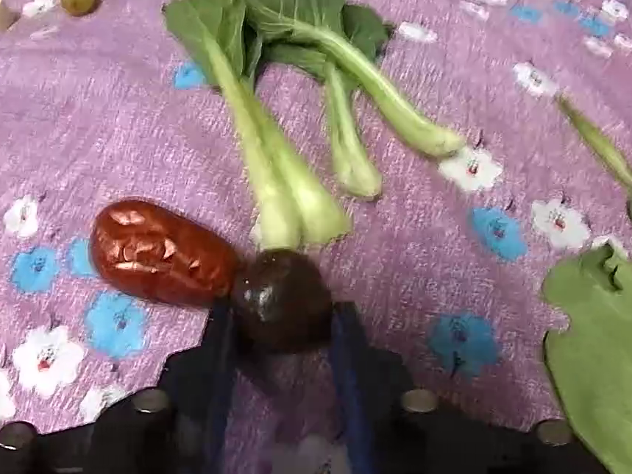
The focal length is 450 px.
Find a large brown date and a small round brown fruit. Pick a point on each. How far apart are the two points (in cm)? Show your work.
Large brown date: at (151, 252), depth ≈ 12.0 cm
Small round brown fruit: at (282, 302), depth ≈ 11.3 cm
Gap across the image ≈ 3.8 cm
Depth gap = 12.0 - 11.3 = 0.7 cm
Distance = √(gap across the image² + depth gap²) = √(3.8² + 0.7²) = 3.9 cm
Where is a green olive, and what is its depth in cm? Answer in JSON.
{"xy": [77, 0], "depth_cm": 25.0}
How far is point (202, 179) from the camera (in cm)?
16.5
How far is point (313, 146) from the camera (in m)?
0.171
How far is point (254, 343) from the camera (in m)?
0.117
